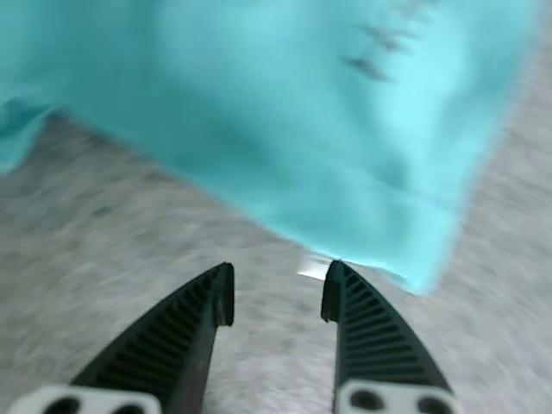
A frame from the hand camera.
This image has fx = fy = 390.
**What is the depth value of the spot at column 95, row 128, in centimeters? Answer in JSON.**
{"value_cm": 17.7}

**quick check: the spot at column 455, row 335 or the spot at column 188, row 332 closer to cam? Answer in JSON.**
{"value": "spot at column 188, row 332"}

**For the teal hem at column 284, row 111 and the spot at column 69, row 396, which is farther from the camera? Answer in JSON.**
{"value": "teal hem at column 284, row 111"}

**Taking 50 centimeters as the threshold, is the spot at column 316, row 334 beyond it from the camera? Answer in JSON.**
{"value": false}

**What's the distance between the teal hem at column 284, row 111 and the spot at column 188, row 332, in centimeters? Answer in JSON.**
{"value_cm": 11.6}

